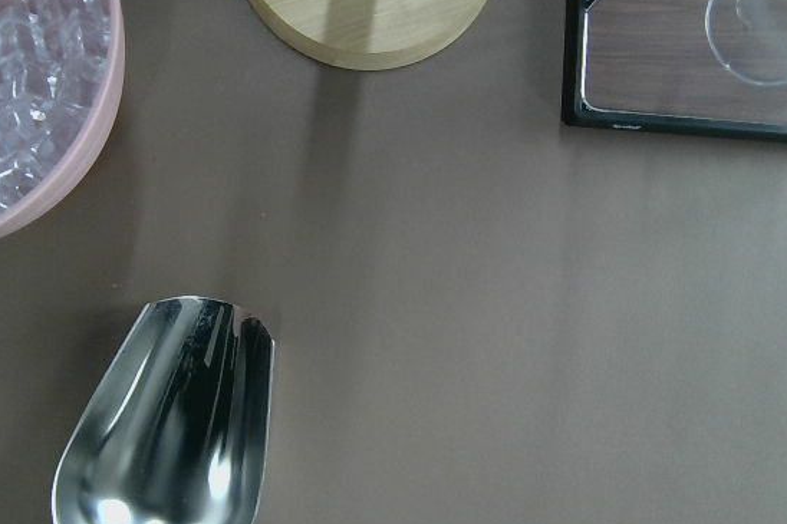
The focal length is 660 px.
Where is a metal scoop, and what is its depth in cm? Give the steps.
Location: (160, 473)
Edge pixels: (75, 429), (253, 519)
Size in pixels = √((253 - 75)² + (519 - 429)²) = 199 px
Real size ≈ 9.8 cm
Distance = focal length × real size / size in pixels = 660 × 9.8 / 199 = 32.5 cm
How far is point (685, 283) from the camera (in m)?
0.37
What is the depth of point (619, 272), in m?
0.37
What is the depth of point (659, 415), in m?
0.37
